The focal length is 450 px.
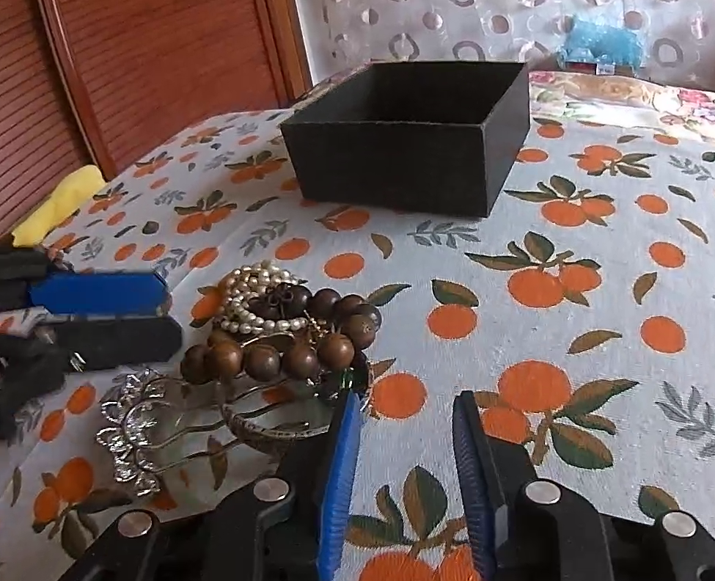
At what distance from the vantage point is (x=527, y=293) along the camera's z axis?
19.5 cm

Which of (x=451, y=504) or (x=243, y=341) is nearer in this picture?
(x=451, y=504)

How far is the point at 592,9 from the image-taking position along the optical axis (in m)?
1.495

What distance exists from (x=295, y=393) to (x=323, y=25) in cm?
238.9

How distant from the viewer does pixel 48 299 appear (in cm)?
15.5

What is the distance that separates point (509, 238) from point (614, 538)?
18.3 centimetres

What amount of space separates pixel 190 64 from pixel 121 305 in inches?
43.92

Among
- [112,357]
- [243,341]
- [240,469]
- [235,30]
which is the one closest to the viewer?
[112,357]

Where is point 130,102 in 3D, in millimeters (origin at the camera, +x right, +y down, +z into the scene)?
(-548, -440, 911)

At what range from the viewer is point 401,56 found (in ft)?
6.711

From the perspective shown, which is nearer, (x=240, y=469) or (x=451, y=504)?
(x=451, y=504)

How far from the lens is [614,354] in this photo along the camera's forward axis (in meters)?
0.159

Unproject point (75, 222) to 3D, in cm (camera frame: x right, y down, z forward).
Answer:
(-28.7, -6.8, 38.8)

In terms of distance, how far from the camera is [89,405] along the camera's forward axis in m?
0.202

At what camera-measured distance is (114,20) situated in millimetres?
793

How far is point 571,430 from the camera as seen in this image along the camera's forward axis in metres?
0.142

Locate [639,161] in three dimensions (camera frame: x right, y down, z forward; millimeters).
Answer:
(193, -91, 260)

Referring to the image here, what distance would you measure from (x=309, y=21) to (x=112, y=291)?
2.403m

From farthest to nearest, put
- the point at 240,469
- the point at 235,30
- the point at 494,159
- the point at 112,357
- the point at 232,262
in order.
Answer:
1. the point at 235,30
2. the point at 232,262
3. the point at 494,159
4. the point at 240,469
5. the point at 112,357

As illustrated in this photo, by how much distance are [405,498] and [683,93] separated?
143.2 cm

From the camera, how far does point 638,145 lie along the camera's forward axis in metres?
0.272

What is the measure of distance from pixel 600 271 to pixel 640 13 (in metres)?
1.996

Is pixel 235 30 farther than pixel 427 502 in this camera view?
Yes
